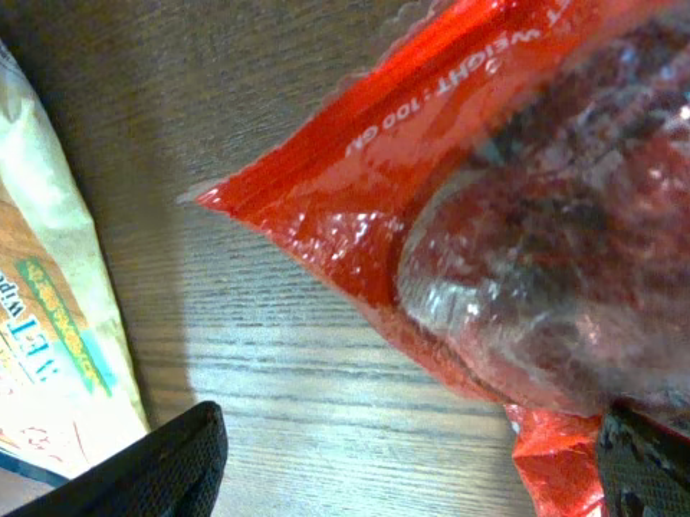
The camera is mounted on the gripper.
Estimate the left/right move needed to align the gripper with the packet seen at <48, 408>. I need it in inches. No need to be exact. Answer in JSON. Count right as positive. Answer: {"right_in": -5}
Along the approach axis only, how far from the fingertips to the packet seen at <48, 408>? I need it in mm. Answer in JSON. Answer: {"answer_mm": 43}
